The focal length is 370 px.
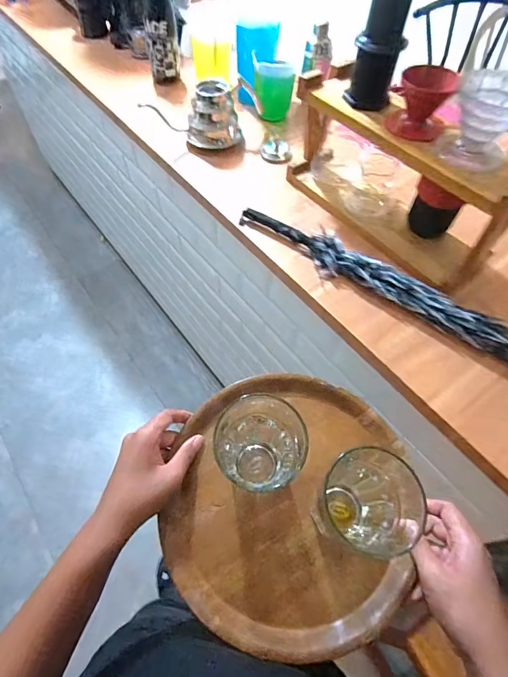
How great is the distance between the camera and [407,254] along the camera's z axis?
73.4 centimetres

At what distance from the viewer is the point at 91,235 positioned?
206.5 cm

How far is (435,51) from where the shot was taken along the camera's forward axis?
64.94 inches

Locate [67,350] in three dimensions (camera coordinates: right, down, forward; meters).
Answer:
(-0.875, 0.055, 1.720)

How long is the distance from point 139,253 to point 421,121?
1.172 m

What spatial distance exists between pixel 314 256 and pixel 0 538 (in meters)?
1.493

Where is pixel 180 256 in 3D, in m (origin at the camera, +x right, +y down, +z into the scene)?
(-0.237, -0.262, 1.182)

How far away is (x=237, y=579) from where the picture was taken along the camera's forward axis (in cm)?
39.9

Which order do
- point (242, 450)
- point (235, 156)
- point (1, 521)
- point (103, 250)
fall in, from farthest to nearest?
point (103, 250), point (1, 521), point (235, 156), point (242, 450)

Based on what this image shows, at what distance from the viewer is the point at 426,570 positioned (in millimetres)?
362

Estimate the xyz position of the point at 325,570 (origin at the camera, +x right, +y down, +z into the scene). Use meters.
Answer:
(0.077, 0.252, 0.405)

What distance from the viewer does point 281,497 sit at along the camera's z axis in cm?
43.8

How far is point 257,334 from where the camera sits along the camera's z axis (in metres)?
1.003

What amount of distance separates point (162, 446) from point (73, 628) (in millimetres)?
187

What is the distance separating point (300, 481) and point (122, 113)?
100.4 centimetres

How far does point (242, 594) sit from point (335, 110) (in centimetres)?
77.2

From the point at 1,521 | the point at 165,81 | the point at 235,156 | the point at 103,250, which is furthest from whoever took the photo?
the point at 103,250

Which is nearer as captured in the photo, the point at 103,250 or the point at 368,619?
the point at 368,619

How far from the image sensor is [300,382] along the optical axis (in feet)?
1.636

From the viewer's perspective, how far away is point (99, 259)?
2038mm

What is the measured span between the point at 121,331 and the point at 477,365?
1529 millimetres

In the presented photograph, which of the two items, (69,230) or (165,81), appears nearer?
(165,81)

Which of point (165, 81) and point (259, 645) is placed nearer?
point (259, 645)
